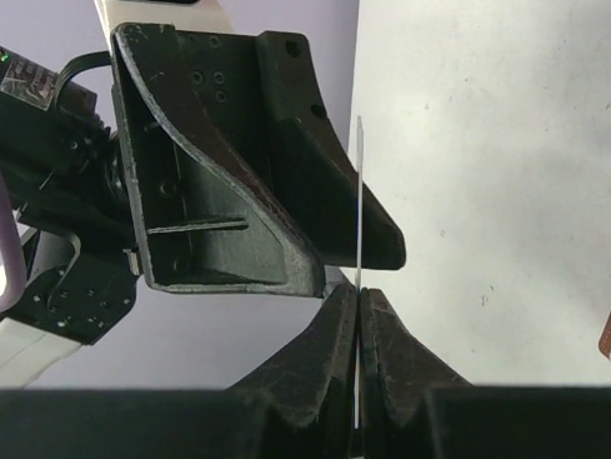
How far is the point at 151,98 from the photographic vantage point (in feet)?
0.66

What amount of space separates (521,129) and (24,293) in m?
0.32

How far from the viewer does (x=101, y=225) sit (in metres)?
0.32

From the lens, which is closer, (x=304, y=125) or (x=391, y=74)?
(x=304, y=125)

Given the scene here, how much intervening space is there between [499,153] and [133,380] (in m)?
0.63

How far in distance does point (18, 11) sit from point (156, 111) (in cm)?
55.8

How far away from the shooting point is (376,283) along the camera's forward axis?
0.63 meters

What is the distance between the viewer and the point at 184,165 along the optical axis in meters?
0.22

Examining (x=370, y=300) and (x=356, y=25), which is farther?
(x=356, y=25)

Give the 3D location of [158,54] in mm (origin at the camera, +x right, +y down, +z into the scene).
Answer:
(-54, -65, 208)

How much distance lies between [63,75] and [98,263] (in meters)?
0.10

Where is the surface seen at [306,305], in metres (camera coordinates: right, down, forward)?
(0.004, 0.117, 0.840)

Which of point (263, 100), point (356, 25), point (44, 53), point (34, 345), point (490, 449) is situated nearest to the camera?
point (490, 449)

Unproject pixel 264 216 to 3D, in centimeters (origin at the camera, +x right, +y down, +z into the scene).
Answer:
(-1.3, -0.4, 17.7)

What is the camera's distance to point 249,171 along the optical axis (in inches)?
7.43

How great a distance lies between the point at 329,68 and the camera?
736 millimetres

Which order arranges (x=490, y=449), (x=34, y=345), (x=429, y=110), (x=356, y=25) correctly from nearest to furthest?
(x=490, y=449) → (x=34, y=345) → (x=429, y=110) → (x=356, y=25)

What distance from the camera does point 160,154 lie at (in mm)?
218

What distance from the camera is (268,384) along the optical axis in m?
0.08

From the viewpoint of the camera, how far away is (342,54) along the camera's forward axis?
2.409ft

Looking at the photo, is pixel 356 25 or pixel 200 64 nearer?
pixel 200 64

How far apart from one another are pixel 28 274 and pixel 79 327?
0.04 m

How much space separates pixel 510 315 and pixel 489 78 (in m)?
0.18
